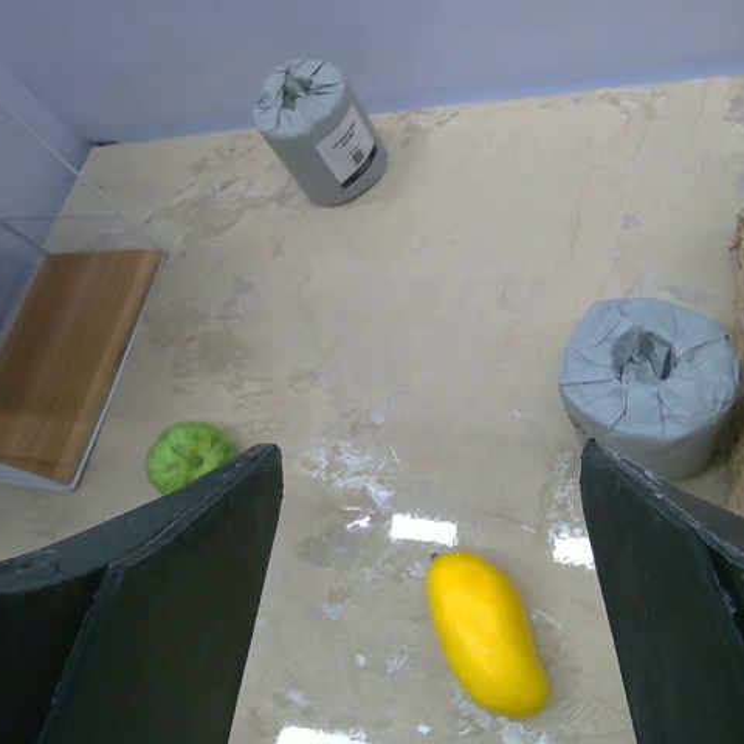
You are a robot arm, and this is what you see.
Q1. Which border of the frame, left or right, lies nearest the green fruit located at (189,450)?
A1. left

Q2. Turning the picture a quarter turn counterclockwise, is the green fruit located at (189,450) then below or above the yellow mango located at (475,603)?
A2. below

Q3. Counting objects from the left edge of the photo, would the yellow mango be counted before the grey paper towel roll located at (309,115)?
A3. no

